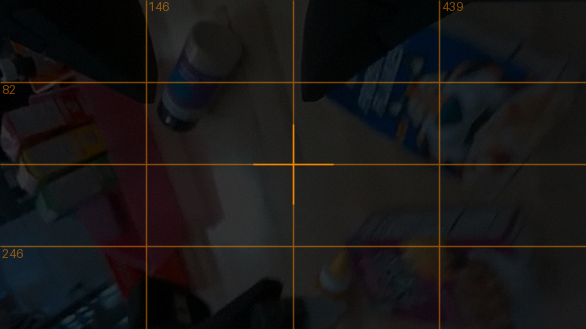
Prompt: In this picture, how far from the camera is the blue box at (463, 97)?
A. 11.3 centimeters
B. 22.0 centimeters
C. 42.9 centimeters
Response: B

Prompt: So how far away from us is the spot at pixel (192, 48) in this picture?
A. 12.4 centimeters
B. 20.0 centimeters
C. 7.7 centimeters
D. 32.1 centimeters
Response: D

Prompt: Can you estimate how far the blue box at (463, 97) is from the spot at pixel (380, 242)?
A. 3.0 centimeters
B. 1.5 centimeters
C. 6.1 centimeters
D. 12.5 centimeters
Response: D

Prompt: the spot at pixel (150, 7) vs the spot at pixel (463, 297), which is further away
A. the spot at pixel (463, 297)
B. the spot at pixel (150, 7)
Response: B

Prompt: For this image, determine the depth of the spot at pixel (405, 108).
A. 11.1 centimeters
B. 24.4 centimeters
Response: B

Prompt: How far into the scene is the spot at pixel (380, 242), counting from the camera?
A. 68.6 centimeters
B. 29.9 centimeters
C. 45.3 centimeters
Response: B

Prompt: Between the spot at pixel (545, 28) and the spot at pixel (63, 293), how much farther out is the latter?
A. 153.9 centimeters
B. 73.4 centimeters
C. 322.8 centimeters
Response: C

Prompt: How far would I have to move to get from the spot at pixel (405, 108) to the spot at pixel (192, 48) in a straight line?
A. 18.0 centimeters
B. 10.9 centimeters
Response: A

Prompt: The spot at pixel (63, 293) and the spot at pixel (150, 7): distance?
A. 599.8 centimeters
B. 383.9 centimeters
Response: B

